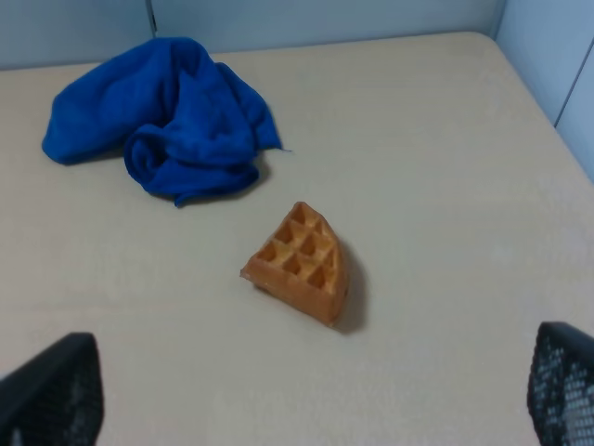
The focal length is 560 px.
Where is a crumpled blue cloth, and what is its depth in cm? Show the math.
Location: (166, 116)
Opposite edges: (73, 82), (261, 150)
Size in the image = √((261 - 73)² + (150 - 82)²) = 200 px
Real size ≈ 18.3 cm
Depth = focal length · real size / size in the image = 560 · 18.3 / 200 = 51.2 cm
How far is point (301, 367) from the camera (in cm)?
40.3
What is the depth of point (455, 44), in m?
0.67
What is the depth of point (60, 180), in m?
0.52
